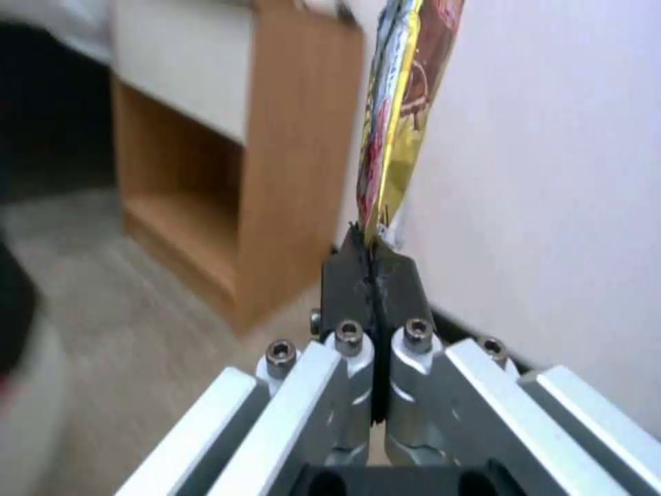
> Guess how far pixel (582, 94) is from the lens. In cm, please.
55.1 cm
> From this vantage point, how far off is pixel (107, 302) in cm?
61.6 cm
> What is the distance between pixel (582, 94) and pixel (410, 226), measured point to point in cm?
35.0 cm
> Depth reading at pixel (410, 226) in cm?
75.4 cm
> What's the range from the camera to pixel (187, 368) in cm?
55.2 cm
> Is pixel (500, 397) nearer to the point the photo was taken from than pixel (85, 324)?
yes
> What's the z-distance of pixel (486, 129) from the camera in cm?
63.8 cm
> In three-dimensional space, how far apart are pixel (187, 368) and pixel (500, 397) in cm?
56.8 cm
